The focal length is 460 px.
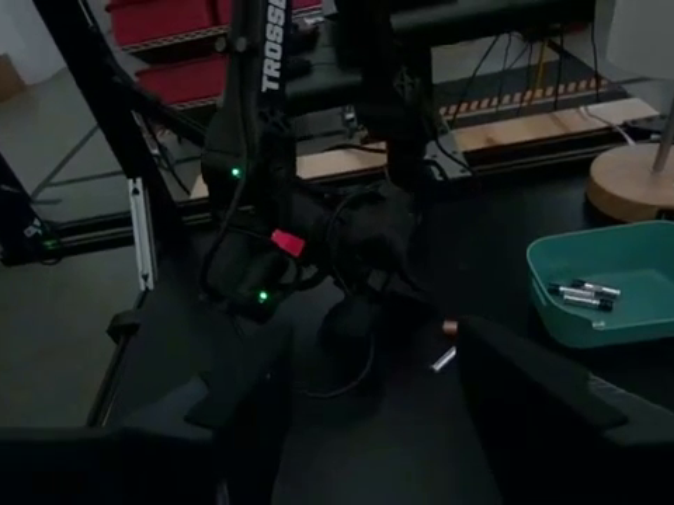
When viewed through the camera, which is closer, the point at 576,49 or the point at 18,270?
the point at 18,270

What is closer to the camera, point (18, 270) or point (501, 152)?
point (501, 152)

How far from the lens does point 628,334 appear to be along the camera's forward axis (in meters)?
0.396

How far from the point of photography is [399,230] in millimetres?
403

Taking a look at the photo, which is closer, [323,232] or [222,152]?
[222,152]

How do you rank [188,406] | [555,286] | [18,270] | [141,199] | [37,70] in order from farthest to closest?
[37,70] > [18,270] > [141,199] > [555,286] > [188,406]

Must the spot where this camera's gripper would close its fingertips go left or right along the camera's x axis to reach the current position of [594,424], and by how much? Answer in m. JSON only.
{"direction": "right", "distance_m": 0.025}

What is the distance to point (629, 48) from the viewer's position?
448 mm

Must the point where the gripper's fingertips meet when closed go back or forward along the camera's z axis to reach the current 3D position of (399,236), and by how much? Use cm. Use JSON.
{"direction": "forward", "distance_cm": 29.4}

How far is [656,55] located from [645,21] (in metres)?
0.033

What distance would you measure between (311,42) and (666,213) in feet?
2.823

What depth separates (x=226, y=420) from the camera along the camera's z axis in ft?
0.200

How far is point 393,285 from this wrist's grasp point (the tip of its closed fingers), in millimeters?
353

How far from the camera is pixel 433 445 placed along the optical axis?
377 millimetres

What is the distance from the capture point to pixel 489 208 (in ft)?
1.978

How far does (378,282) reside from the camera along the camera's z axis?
43.0 cm

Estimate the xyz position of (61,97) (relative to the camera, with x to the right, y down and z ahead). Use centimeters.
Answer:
(-264.2, -148.5, 431.9)

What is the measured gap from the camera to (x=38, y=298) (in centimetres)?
209.6

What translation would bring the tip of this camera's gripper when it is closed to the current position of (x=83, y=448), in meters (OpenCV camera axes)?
(-0.028, -0.004, -0.074)

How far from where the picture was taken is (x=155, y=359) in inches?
19.72

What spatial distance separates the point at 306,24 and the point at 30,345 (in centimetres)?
167.9

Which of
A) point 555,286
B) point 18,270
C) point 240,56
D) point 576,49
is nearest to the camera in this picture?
point 240,56

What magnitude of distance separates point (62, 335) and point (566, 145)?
1.960 meters

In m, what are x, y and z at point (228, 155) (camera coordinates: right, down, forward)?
(-0.087, -0.078, 0.365)

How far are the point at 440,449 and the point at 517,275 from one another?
0.722ft

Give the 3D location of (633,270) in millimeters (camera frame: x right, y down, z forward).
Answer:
(304, 18, 472)

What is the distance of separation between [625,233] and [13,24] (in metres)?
5.198
